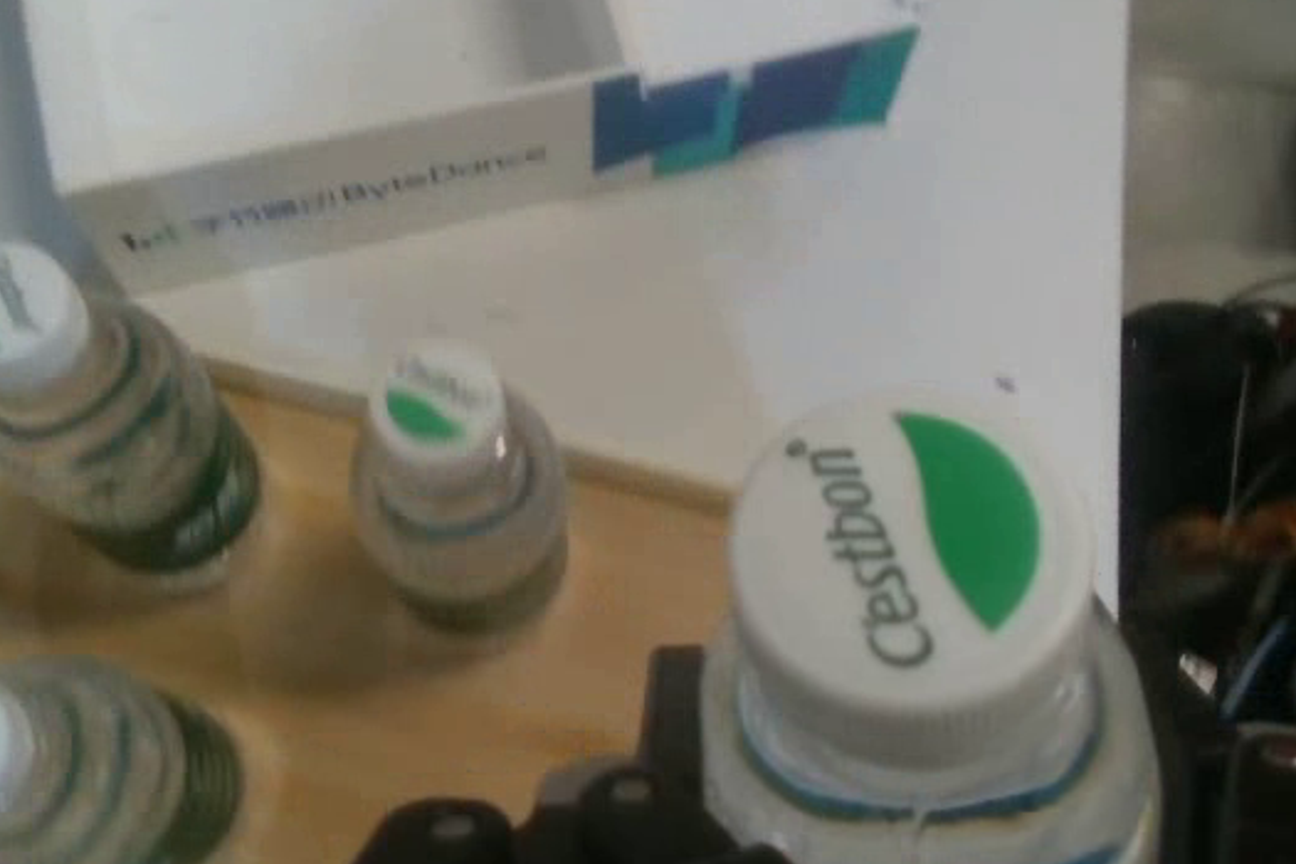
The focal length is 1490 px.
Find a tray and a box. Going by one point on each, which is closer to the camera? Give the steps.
Tray: pixel (598, 606), depth ≈ 53.2 cm
Box: pixel (450, 40), depth ≈ 59.9 cm
Comparison: 53.2 < 59.9
Closer to the camera: tray
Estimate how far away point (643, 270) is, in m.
0.577
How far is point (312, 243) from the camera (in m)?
0.566
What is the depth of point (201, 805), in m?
0.432
